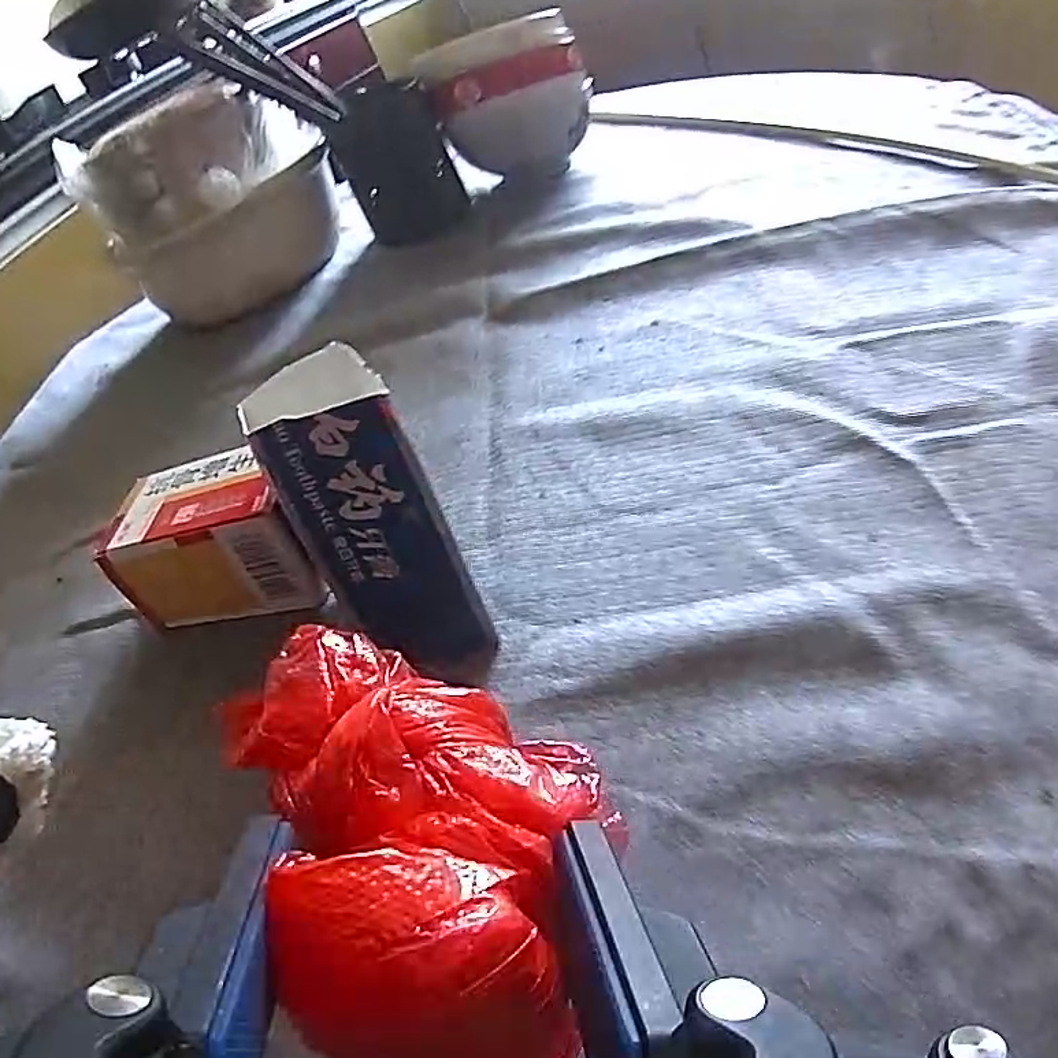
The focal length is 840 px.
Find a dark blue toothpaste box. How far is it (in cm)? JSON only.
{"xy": [327, 438], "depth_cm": 21.4}
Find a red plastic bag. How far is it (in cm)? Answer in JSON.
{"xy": [411, 969], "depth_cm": 9.3}
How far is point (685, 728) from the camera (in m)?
0.213
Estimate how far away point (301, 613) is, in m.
0.306
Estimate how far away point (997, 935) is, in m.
0.141
